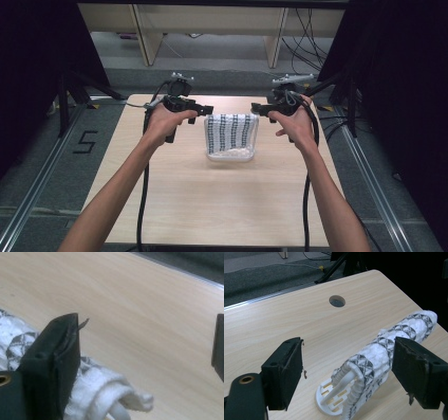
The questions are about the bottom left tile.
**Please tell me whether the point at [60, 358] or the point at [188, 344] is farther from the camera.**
The point at [188, 344]

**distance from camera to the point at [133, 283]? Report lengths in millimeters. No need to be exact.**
Roughly 436 millimeters

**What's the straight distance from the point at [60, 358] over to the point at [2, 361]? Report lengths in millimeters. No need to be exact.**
Roughly 97 millimeters

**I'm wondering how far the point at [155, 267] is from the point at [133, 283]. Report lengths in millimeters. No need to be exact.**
Roughly 58 millimeters

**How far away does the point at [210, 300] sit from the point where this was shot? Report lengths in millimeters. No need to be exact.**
Roughly 399 millimeters

